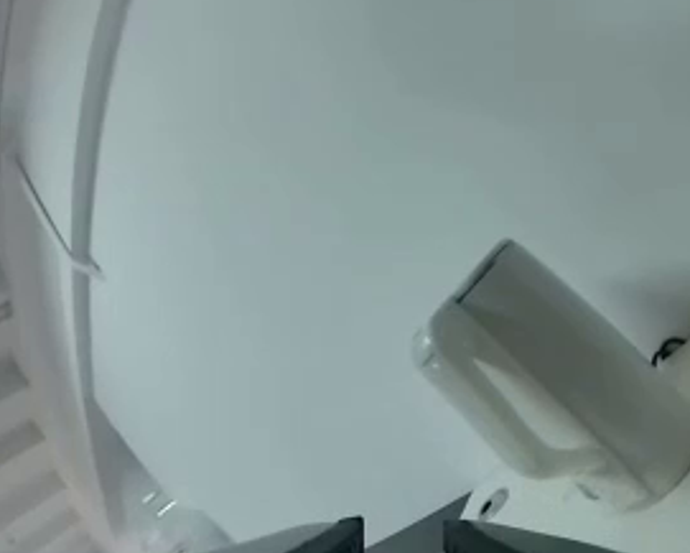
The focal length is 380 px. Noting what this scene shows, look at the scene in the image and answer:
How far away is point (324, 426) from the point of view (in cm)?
79.1

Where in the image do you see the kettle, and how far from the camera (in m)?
(558, 378), 0.253 m

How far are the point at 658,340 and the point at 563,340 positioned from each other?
253 millimetres

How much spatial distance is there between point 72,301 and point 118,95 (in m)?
0.86

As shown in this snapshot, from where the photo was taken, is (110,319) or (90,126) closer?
(90,126)

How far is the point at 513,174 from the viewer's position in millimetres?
454

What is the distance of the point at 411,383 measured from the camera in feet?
2.06

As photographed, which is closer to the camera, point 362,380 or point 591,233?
point 591,233

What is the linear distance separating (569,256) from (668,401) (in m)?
0.23

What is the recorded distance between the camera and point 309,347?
2.457 ft

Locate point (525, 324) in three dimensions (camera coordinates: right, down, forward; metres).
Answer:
(0.137, 0.035, 0.270)

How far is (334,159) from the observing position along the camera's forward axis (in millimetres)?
607

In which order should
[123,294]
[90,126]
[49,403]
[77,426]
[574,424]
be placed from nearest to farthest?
[574,424] < [90,126] < [123,294] < [77,426] < [49,403]

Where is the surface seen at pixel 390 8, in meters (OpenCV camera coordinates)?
(0.053, -0.376, 0.494)

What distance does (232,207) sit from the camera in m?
0.78

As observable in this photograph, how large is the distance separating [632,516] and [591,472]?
0.248ft

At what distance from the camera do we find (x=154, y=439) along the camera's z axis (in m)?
1.47

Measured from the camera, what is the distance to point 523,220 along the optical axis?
18.10 inches
